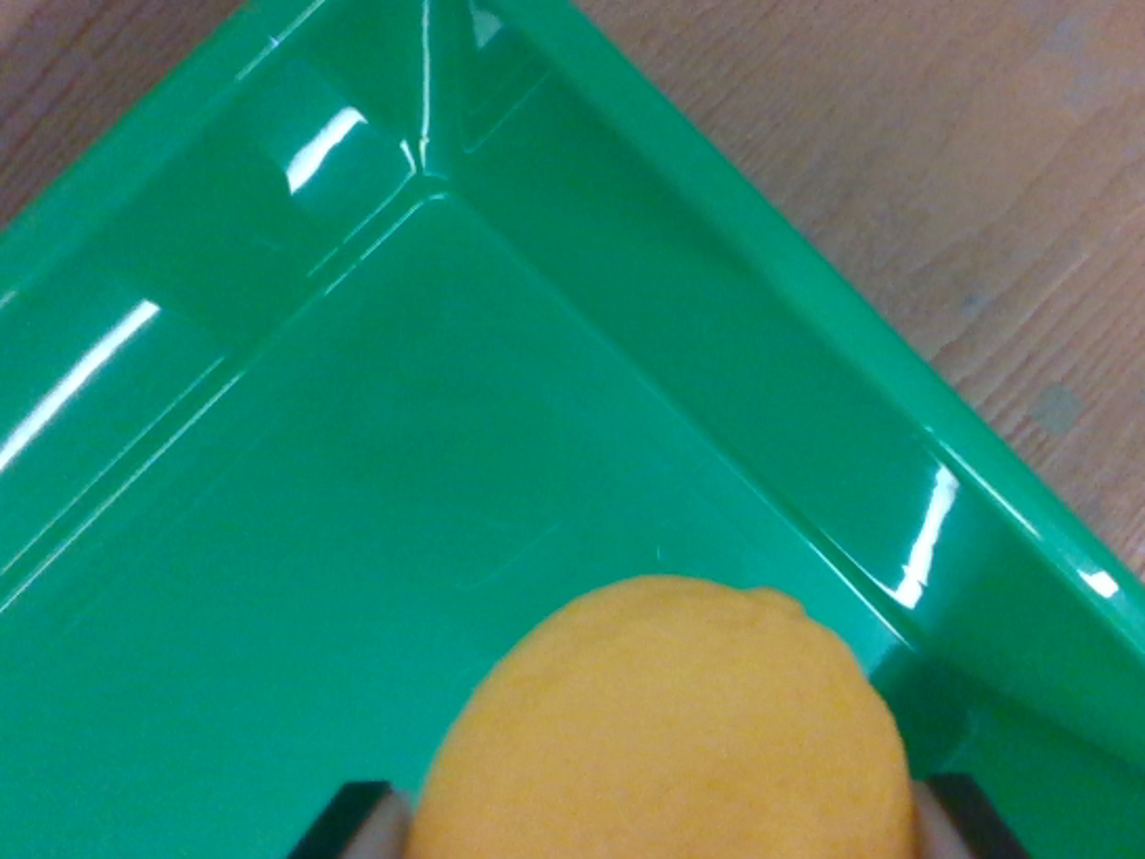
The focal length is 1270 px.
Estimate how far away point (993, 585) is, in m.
0.298
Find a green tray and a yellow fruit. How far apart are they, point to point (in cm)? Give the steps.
Green tray: pixel (402, 340), depth ≈ 36.1 cm
Yellow fruit: pixel (679, 717), depth ≈ 12.0 cm
Gap in the image plane ≈ 8.6 cm
Depth gap = 36.1 - 12.0 = 24.1 cm
Distance = √(gap in the image plane² + depth gap²) = √(8.6² + 24.1²) = 25.6 cm
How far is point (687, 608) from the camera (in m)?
0.132
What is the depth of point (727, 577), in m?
0.381
